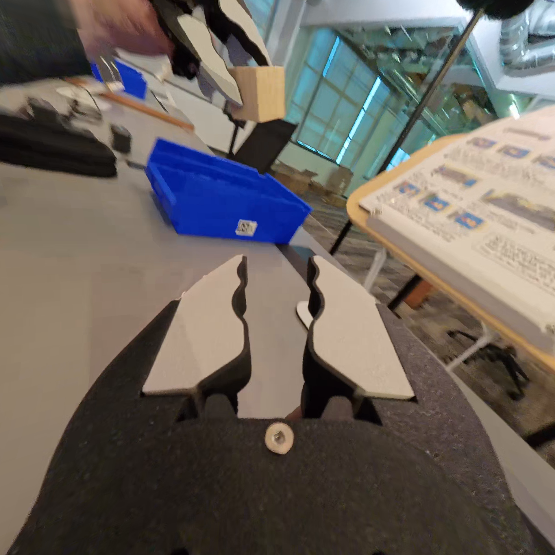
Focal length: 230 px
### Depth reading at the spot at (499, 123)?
Relative to the camera, the spot at (499, 123) sits at a depth of 358 mm.

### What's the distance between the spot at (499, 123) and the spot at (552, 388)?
The distance of the spot at (499, 123) from the spot at (552, 388) is about 3422 mm.

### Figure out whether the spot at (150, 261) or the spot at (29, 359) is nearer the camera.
Of the two, the spot at (29, 359) and the spot at (150, 261), the one nearest the camera is the spot at (29, 359).

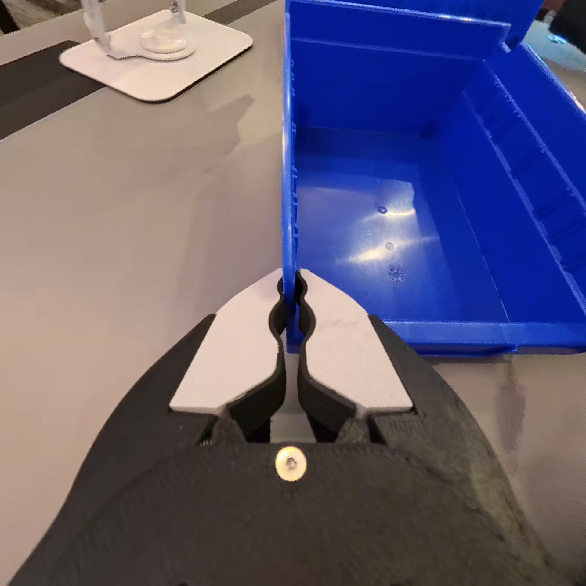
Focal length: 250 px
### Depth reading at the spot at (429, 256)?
Relative to the camera, the spot at (429, 256) sits at a depth of 230 mm.

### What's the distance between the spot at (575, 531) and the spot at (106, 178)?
The distance of the spot at (575, 531) from the spot at (106, 178) is about 450 mm.

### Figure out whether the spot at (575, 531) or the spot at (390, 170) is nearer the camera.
Of the two, the spot at (390, 170) and the spot at (575, 531), the one nearest the camera is the spot at (575, 531).

